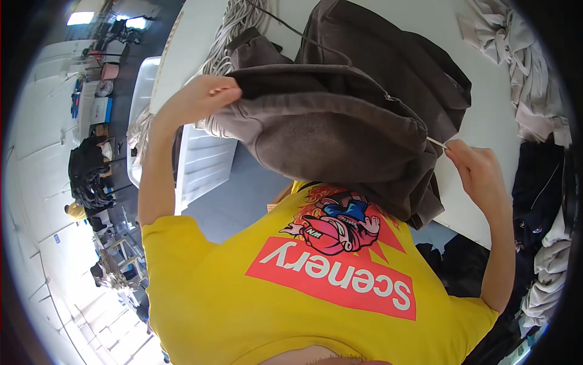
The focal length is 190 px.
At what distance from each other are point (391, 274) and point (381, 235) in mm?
73

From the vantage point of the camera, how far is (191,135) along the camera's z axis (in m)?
0.80

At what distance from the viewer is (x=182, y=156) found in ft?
2.66

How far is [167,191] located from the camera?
26.5 cm

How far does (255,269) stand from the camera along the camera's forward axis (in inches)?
7.62

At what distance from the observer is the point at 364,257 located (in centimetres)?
21.8

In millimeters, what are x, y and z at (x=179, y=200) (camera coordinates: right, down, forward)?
(-632, 56, 922)

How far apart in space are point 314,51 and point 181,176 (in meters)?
0.85

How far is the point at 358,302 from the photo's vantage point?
0.545ft

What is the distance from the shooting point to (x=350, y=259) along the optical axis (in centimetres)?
21.3

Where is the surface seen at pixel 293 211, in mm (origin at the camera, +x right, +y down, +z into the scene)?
(3, 34, 302)

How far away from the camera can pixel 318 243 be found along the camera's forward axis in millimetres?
230

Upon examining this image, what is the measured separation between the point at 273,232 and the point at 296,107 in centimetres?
17.5

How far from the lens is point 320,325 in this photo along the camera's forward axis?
0.449 feet

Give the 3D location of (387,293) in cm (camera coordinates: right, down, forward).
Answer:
(11.1, 11.9, 17.3)

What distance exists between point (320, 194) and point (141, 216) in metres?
0.33

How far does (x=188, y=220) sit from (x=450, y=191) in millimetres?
594

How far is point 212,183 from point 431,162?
1338mm
